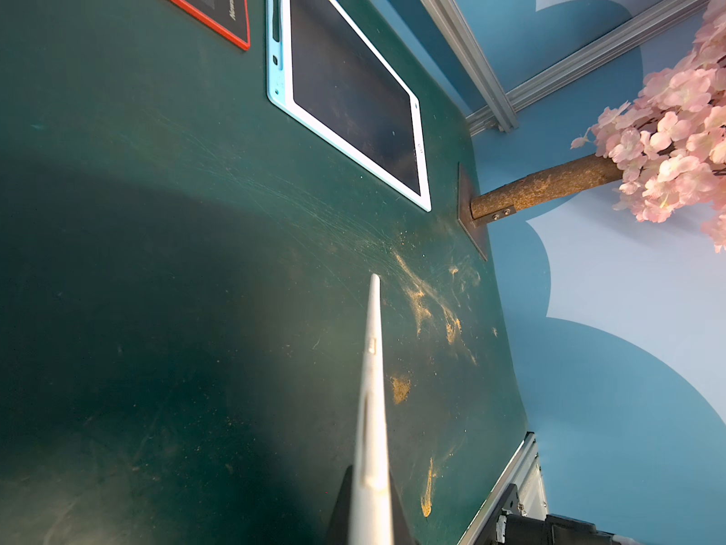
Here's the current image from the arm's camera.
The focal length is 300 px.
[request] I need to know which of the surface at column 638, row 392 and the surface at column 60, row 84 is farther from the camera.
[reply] surface at column 638, row 392
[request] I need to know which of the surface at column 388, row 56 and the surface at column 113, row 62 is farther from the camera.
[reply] surface at column 388, row 56
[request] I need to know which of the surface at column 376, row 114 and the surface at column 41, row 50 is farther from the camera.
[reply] surface at column 376, row 114
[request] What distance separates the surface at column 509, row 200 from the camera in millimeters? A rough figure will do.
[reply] 567
